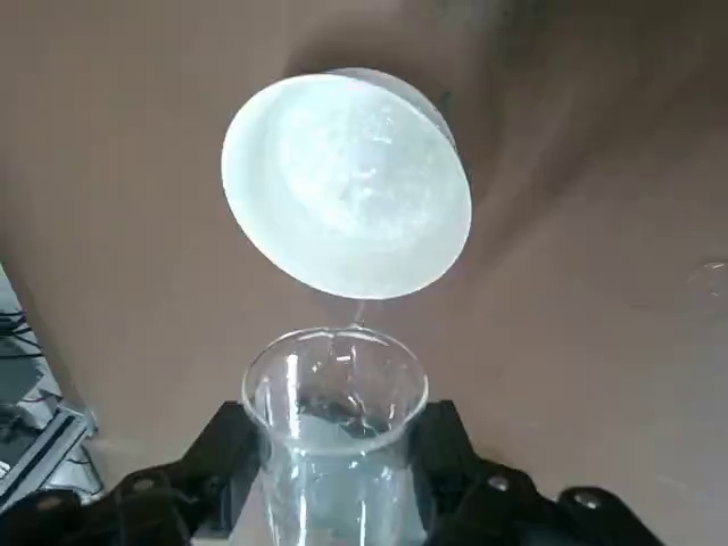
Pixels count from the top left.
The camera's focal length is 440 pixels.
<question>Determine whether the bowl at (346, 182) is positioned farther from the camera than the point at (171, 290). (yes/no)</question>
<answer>No</answer>
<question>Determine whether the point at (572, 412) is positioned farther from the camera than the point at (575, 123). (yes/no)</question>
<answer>Yes</answer>
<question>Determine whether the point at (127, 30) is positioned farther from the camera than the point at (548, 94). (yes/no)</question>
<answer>Yes</answer>
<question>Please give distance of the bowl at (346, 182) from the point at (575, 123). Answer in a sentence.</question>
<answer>The vector from the bowl at (346, 182) to the point at (575, 123) has a length of 4.2 inches.</answer>
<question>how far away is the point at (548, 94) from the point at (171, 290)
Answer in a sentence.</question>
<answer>Between the point at (171, 290) and the point at (548, 94), the distance is 12.1 inches.</answer>
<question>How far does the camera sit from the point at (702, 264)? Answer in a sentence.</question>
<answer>From the lens, the point at (702, 264) is about 8.7 inches away.</answer>
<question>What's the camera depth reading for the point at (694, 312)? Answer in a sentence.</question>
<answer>From where the picture was taken, the point at (694, 312) is about 9.6 inches away.</answer>
